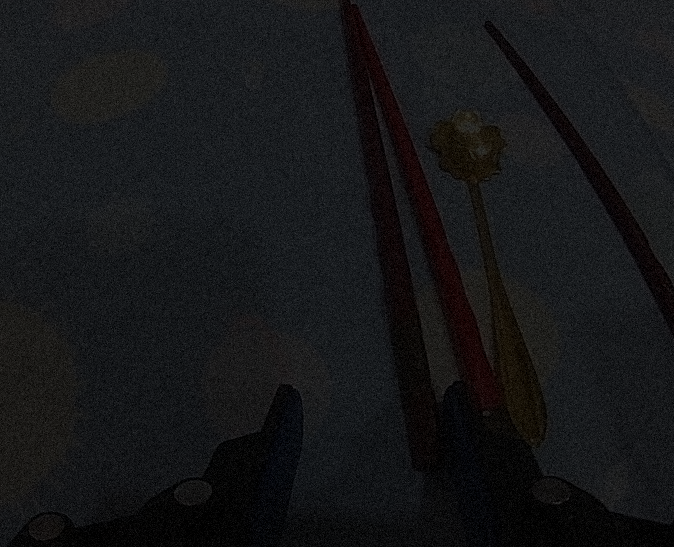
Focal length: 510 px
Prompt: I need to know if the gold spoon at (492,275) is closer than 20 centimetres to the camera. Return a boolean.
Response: True

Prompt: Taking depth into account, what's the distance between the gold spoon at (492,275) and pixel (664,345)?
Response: 6.5 centimetres

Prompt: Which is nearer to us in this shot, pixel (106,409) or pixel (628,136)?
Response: Pixel (106,409)

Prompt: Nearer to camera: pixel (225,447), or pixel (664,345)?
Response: Pixel (225,447)

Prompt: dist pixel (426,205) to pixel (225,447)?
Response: 9.9 centimetres

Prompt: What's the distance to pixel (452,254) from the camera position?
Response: 15.1 centimetres

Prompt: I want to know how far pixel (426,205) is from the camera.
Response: 15.9 centimetres

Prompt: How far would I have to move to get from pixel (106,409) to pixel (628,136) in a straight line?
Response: 22.4 centimetres

